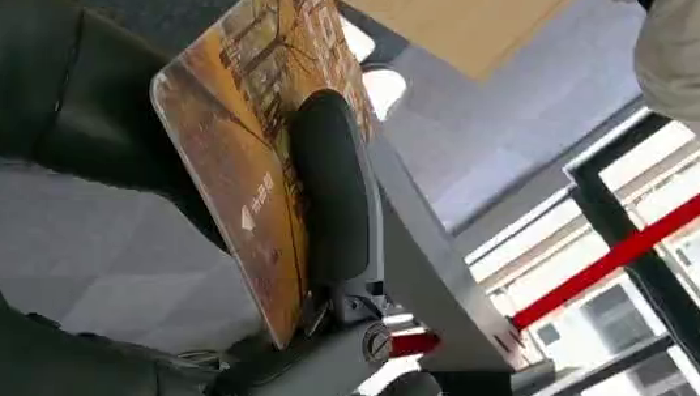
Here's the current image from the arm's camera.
Input: Which sits in front relative to the camera, the spot at pixel (x=184, y=32) or the spot at pixel (x=460, y=332)?
1: the spot at pixel (x=184, y=32)
2: the spot at pixel (x=460, y=332)
Output: 2
Input: what is distance of the spot at pixel (x=127, y=12) to the camera
1: 0.43 metres
2: 1.25 metres
3: 0.88 metres
4: 0.61 metres
Output: 2
Input: Camera-to-spot at pixel (x=405, y=228) range?
1: 3.59 metres
2: 1.23 metres
3: 0.72 metres
4: 2.10 metres
Output: 2
Input: Estimate the true distance between the spot at pixel (x=127, y=12) and the spot at pixel (x=456, y=377).
1: 0.58 metres
2: 1.98 metres
3: 1.07 metres
4: 3.68 metres
Output: 3
Input: From the camera, how far is the spot at pixel (x=656, y=71)?
1: 0.85 metres
2: 0.44 metres
Output: 1
